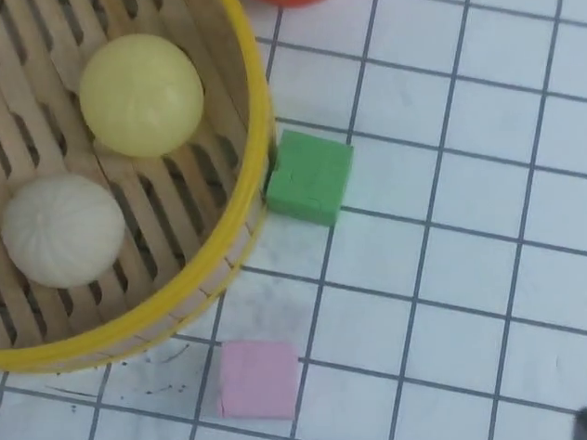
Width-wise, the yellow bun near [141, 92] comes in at 5.5cm.
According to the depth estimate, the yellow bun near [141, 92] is 38.1cm from the camera.
